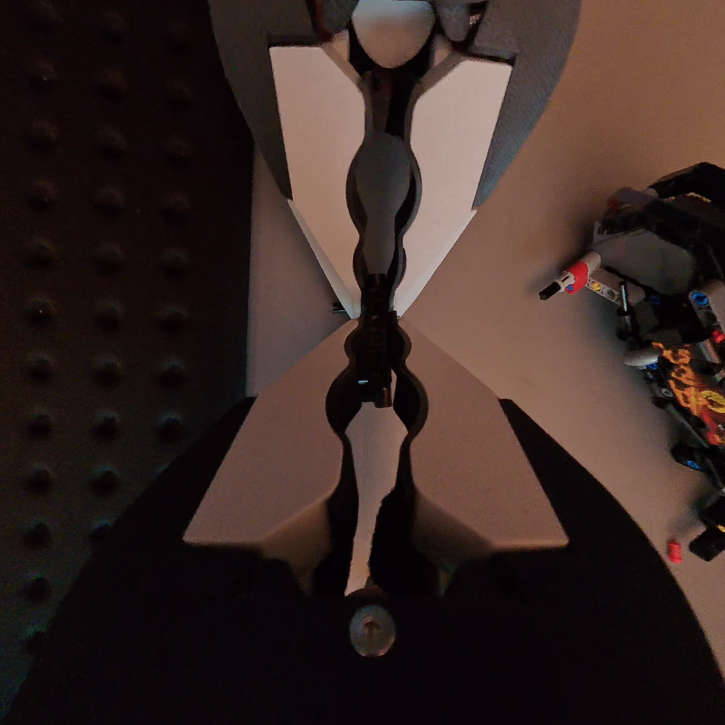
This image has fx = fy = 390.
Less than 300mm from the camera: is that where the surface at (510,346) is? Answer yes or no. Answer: Yes.
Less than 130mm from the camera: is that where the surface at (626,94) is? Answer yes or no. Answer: No.
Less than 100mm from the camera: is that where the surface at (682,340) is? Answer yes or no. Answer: No.
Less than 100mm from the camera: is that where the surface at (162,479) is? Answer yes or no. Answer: Yes.
